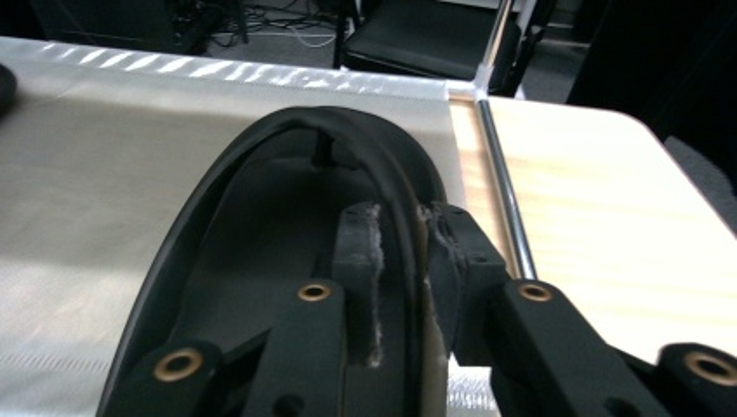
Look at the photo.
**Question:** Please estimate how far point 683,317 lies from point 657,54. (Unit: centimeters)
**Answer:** about 121.6 cm

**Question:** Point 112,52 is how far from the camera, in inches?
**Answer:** about 12.2 in

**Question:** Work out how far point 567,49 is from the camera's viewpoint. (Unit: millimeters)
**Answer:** about 2071 mm

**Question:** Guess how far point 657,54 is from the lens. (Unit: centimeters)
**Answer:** about 107.2 cm

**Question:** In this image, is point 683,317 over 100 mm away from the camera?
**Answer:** yes

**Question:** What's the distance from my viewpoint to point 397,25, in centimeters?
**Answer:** about 96.0 cm

